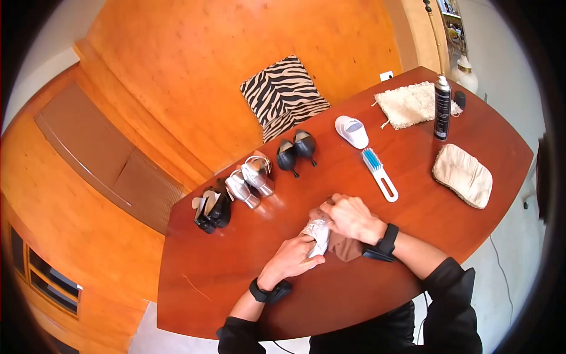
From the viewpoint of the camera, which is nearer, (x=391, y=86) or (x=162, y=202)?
(x=391, y=86)

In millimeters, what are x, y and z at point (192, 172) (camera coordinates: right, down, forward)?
(-990, -74, 2019)

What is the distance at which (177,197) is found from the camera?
191.0 centimetres

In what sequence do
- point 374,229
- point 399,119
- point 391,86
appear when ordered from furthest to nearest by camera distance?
point 391,86 → point 399,119 → point 374,229

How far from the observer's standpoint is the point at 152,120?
5.032 feet

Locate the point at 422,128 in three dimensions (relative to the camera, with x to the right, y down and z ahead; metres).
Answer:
(0.462, -0.157, 0.406)

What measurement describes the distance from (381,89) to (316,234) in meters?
0.647

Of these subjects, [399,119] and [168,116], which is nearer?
[399,119]

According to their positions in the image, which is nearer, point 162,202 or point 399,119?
point 399,119

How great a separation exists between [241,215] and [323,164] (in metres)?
0.362

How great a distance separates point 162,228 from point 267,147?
61.42 inches

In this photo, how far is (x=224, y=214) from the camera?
2.038 feet

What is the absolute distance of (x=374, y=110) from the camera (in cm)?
55.9

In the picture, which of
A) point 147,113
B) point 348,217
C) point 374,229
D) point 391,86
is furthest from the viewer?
point 147,113

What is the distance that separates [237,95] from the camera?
162.5 centimetres

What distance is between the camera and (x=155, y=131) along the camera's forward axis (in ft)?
5.175

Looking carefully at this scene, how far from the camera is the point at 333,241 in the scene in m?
0.357

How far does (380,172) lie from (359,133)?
0.139 meters

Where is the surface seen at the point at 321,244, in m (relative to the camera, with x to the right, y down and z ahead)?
(0.099, 0.140, 0.358)

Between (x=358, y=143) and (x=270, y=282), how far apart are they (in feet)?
1.468

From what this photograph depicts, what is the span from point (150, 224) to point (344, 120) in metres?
1.841

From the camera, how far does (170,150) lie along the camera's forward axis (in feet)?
5.754

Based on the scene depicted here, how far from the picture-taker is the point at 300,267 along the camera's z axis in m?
0.318
